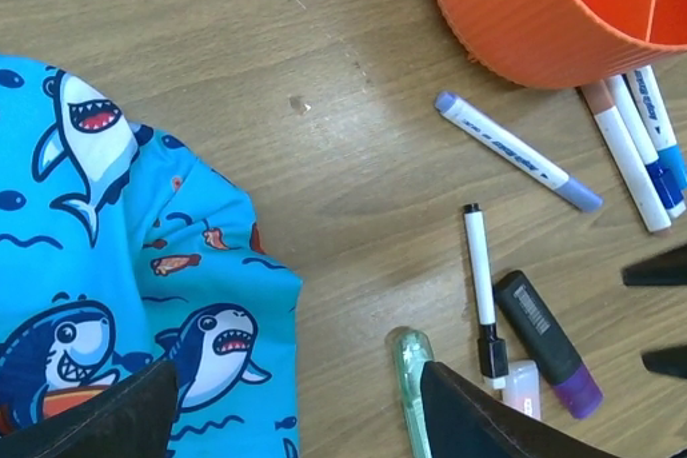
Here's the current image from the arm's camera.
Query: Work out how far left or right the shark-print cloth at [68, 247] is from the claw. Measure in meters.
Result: Left 0.099 m
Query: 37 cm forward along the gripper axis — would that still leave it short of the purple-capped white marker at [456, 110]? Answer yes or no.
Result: No
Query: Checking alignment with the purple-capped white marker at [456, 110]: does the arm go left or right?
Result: Right
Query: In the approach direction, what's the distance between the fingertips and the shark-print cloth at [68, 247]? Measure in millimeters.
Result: Roughly 78 mm
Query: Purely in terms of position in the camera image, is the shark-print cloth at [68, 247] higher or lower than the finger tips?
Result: Higher
